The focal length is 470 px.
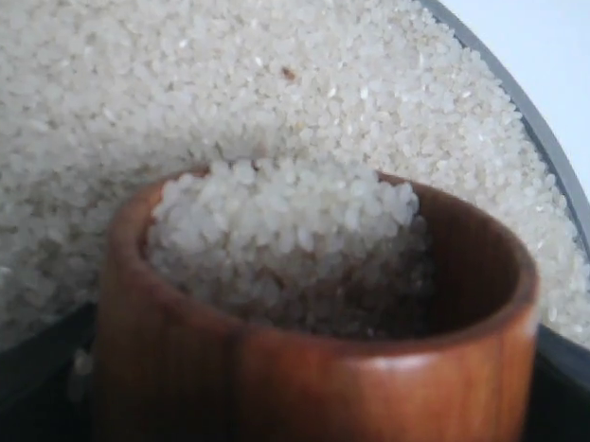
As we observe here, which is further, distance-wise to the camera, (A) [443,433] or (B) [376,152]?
(B) [376,152]

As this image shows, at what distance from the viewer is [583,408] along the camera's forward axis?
0.235ft

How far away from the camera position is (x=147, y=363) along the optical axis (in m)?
0.07

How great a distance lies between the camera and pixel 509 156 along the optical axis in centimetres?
13.6

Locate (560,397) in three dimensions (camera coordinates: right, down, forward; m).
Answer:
(0.041, 0.028, 0.075)

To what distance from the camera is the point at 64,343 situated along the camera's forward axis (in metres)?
0.08

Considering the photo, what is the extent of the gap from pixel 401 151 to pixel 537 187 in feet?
0.14

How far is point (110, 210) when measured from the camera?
0.350ft

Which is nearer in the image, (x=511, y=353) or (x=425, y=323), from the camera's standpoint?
(x=511, y=353)

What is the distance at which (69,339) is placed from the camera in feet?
0.27

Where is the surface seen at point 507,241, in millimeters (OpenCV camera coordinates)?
(41, 4, 91)

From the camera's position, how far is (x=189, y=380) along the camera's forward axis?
0.200 feet

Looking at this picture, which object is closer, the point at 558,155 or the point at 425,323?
the point at 425,323

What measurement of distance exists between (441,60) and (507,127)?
0.03m

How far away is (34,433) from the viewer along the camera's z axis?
0.07 metres

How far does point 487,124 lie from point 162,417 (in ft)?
0.38

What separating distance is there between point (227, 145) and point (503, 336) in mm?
78

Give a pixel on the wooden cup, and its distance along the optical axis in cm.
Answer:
[312, 364], 5.6 cm
